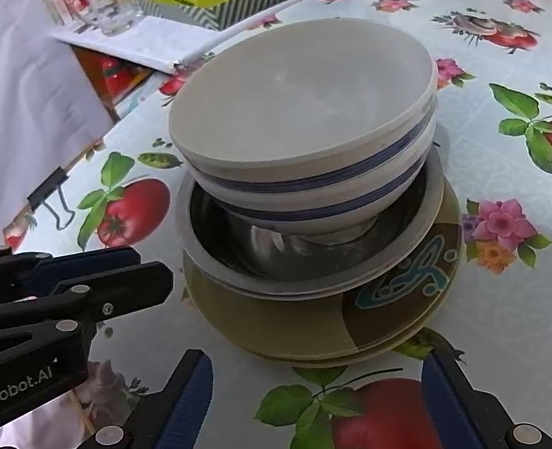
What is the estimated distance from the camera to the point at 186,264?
0.215 meters

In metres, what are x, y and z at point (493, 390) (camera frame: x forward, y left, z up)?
(0.158, -0.104, -0.080)

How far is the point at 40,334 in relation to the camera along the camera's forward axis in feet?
0.313

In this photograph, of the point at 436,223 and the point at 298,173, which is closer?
the point at 298,173

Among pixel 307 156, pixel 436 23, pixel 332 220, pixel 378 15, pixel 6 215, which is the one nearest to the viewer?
pixel 307 156

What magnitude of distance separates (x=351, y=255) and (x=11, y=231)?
1.109 ft

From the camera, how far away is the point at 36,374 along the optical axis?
8.6cm

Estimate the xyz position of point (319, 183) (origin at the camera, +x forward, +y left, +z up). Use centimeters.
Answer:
(12.7, -1.4, 1.3)

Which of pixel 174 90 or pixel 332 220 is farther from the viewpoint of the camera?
pixel 174 90

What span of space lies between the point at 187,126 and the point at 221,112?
0.073ft

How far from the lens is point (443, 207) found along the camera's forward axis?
191 millimetres

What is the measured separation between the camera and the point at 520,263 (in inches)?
7.62

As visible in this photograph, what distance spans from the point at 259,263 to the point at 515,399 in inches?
5.94

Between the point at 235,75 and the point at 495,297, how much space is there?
0.580 feet

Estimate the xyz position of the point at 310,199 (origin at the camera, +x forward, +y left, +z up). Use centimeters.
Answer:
(13.2, -1.2, 0.8)

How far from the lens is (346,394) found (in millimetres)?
178

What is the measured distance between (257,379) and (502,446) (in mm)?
147

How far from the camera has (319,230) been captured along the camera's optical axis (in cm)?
15.1

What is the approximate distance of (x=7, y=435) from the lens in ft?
0.666

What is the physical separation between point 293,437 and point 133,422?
0.116 meters

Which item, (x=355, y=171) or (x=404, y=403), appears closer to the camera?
(x=355, y=171)

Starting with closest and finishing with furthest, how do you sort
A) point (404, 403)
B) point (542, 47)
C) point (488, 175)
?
1. point (404, 403)
2. point (488, 175)
3. point (542, 47)

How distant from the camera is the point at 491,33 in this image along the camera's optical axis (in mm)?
352
